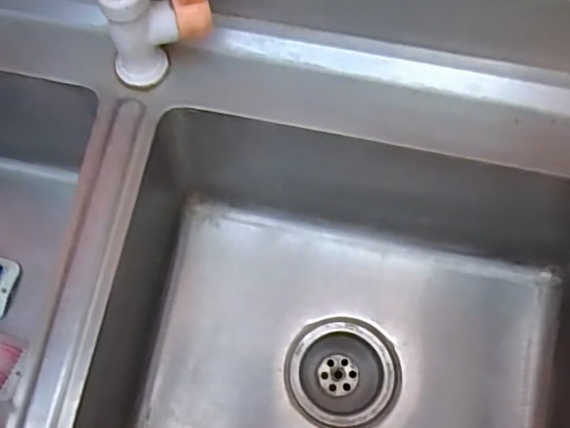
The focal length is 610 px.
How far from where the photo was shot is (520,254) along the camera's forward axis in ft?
2.200

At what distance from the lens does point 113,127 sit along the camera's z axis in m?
0.481

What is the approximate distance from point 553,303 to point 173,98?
0.432 metres

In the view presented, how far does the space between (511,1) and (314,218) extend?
0.276 metres

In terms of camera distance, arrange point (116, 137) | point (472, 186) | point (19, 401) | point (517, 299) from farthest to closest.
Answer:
point (517, 299), point (472, 186), point (116, 137), point (19, 401)

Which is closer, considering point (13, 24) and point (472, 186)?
point (13, 24)

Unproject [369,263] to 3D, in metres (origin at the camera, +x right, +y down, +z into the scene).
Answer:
(0.087, 0.056, 0.670)

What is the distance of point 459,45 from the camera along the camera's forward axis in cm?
52.3

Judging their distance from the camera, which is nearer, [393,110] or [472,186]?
[393,110]

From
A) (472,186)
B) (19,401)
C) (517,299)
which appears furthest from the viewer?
(517,299)

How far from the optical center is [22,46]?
0.522 metres

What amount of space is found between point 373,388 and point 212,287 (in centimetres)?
20.5

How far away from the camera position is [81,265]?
1.453 ft

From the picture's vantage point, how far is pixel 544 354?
0.632 m

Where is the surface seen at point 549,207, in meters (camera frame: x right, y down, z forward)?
(0.239, -0.002, 0.598)

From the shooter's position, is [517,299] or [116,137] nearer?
[116,137]

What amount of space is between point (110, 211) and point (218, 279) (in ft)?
0.706

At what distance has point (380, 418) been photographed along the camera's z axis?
24.41 inches

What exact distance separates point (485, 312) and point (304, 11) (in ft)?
1.154

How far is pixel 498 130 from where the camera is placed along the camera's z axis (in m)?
0.505

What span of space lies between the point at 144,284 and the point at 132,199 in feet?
0.445

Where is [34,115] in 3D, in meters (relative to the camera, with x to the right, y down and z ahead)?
(-0.240, -0.092, 0.579)

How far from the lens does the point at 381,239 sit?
67.3 centimetres
